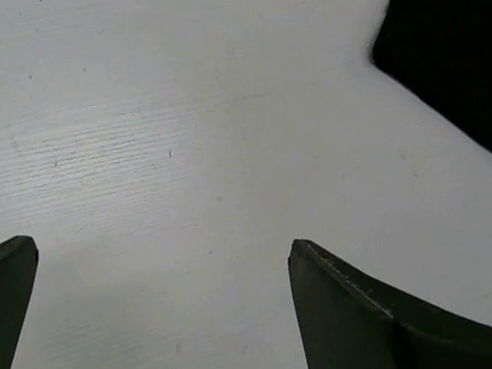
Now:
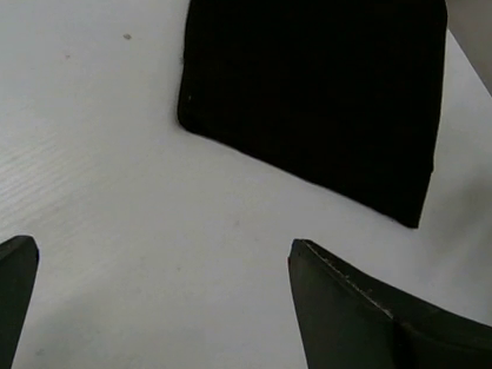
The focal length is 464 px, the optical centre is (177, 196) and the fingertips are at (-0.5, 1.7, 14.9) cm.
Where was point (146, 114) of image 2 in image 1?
[345, 46]
